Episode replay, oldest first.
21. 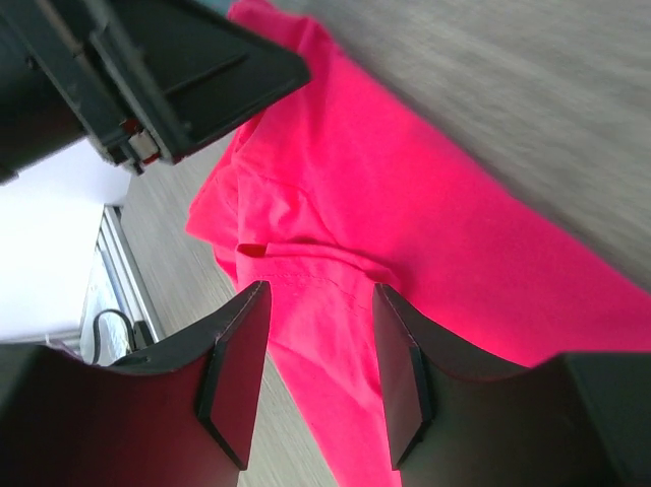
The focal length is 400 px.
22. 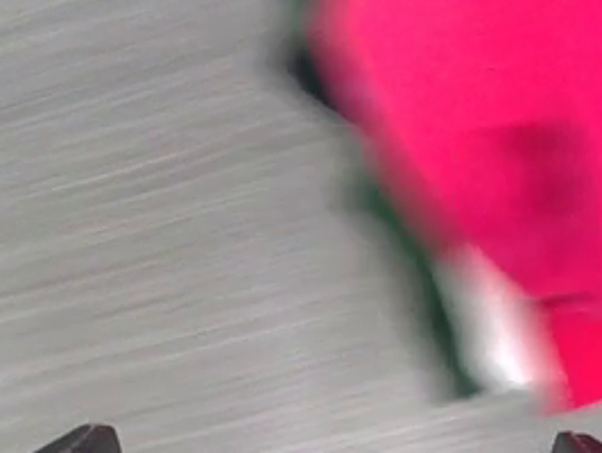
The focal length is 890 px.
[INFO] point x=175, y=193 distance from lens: 34.4 cm
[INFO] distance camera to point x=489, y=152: 20.3 cm
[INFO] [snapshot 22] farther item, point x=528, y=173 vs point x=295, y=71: point x=295, y=71
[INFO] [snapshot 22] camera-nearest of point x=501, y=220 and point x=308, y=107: point x=501, y=220
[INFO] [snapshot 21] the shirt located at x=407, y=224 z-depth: 18.7 cm
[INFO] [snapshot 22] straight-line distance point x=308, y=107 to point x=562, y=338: 16.1 cm
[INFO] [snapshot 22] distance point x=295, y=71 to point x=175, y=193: 6.4 cm
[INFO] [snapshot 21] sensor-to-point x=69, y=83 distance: 13.4 cm
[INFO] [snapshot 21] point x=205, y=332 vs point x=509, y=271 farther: point x=509, y=271
